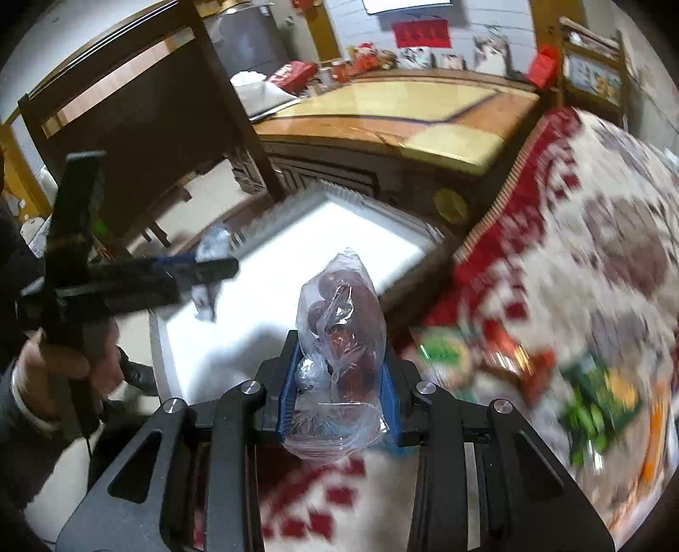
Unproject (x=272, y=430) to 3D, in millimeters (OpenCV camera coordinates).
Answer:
(-19, 45, 66)

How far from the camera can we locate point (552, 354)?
0.156m

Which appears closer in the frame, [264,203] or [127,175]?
[127,175]

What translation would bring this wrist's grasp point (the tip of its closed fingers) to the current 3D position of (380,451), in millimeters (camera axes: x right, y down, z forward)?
(35, 106, 50)

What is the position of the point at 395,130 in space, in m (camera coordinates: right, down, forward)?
(0.133, -0.334, 0.518)

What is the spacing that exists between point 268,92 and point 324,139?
0.843 metres

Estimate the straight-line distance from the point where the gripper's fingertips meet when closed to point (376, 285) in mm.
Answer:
152

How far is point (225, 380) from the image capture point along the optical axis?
0.799 feet

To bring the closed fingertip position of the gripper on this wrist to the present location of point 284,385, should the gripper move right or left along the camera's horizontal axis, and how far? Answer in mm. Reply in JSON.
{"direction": "left", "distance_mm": 19}

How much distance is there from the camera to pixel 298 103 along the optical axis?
1.075 m

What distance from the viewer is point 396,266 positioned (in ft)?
0.929

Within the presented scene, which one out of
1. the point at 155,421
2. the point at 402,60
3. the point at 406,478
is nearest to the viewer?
the point at 155,421

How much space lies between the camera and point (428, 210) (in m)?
0.562

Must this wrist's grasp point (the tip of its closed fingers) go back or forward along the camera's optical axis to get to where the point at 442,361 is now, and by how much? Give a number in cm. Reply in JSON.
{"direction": "forward", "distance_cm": 6.3}

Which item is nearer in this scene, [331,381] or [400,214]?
[331,381]

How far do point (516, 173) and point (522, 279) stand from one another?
20.1cm

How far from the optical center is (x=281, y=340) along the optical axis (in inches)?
10.27

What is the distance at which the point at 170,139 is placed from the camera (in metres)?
0.338

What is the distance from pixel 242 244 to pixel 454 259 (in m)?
0.290

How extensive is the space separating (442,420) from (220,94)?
1.717 ft

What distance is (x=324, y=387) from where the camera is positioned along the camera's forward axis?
0.100 m

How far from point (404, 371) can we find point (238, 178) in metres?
1.689

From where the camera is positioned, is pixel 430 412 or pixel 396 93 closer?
pixel 430 412

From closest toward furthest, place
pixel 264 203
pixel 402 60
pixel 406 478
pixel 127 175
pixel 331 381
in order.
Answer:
pixel 331 381
pixel 406 478
pixel 127 175
pixel 264 203
pixel 402 60

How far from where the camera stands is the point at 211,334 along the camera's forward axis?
291 mm

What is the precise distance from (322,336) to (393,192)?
1.908 feet

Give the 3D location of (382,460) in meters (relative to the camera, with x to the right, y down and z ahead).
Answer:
(0.038, 0.149, 0.172)
